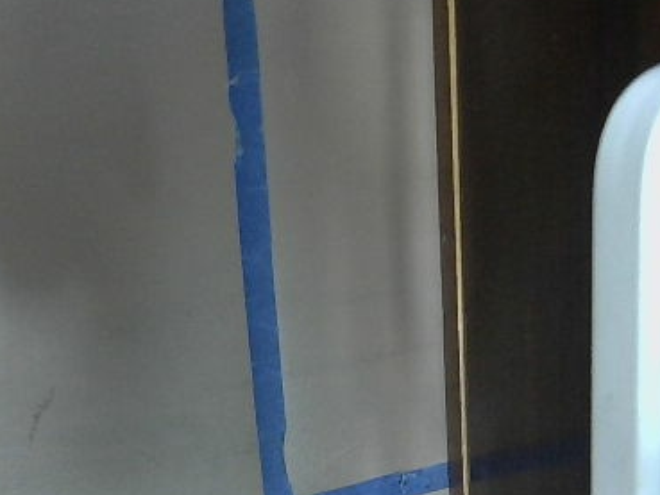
Query: Determine whether pixel x=22, y=58 is positioned at a distance of less than 0.5 m from the camera. True or false?
Result: true
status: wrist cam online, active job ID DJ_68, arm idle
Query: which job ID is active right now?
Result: DJ_68
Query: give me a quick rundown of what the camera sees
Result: A plain greyish surface has strips of blue tape on it, one running roughly top to bottom and another near the bottom edge. To the right is a dark brown area with a thin tan line along its left side. A smooth white rounded object is partly in view at the right edge.
Query: In this picture, how far from the camera is the spot at x=632, y=376? Reply in plain English.
Result: I'd say 0.129 m.
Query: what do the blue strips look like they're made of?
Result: They look like painter's or masking tape.
Query: Give an estimate of the distance between the spot at x=632, y=376 and pixel x=81, y=220. Reply in plain English.
Result: They're about 0.171 m apart.
Query: Tell me the distance from the camera to pixel x=81, y=220. Reply in plain English.
Result: 0.247 m or so.
